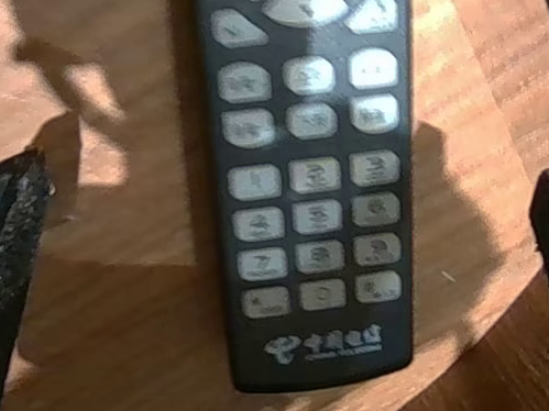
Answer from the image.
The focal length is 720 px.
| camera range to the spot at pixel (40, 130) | 169 mm |
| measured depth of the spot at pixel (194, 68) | 170 mm |
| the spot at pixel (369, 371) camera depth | 186 mm |
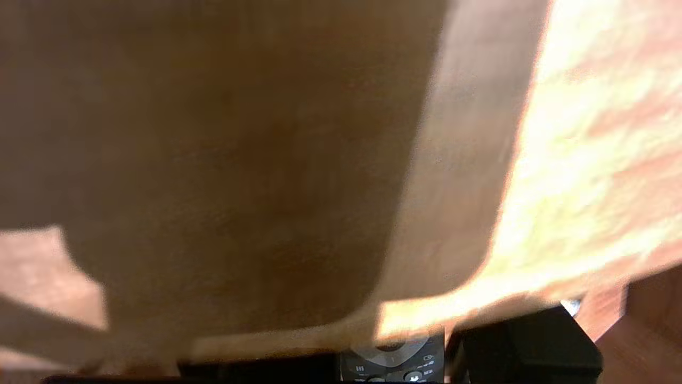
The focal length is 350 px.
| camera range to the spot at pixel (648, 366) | 187 mm |
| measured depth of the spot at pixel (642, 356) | 191 mm |
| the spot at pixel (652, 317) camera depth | 193 mm |
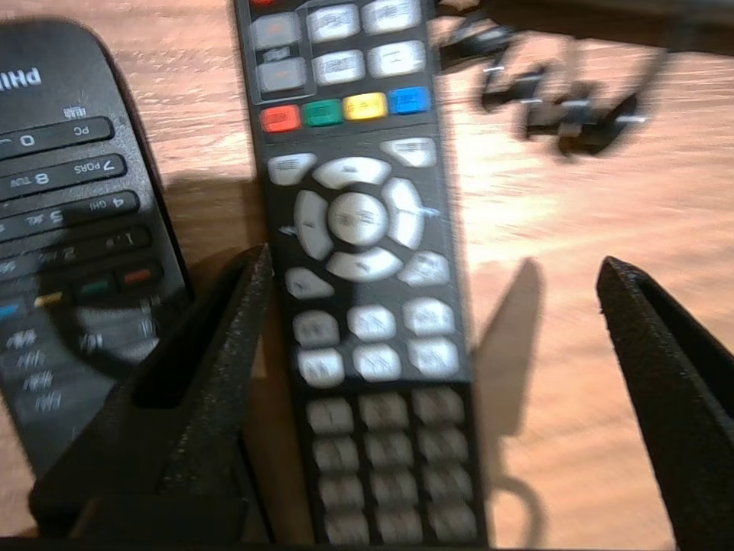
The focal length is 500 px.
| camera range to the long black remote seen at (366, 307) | 143 mm |
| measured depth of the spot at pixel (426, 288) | 143 mm |
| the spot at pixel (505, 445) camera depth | 163 mm |
